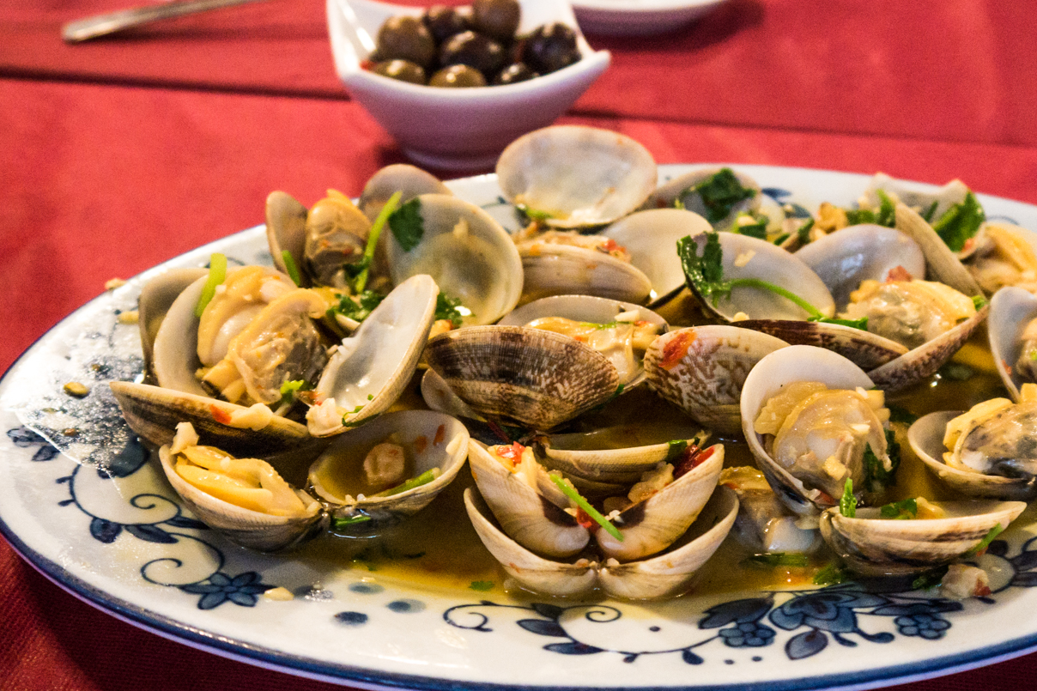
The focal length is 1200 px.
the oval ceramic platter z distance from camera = 9.1 in
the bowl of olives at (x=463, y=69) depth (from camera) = 15.6 in
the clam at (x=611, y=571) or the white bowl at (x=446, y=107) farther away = the white bowl
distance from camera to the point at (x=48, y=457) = 10.3 in
